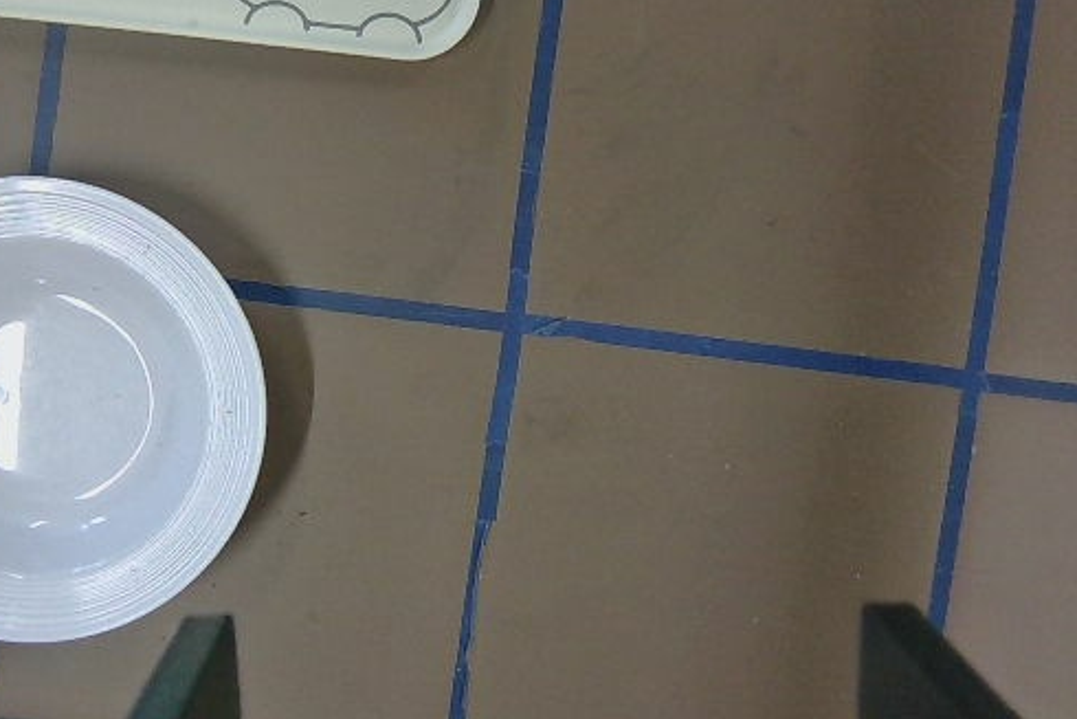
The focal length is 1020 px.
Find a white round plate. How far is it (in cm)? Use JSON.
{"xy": [29, 401], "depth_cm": 50.6}
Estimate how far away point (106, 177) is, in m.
0.509
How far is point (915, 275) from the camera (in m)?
0.514
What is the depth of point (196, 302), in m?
0.483
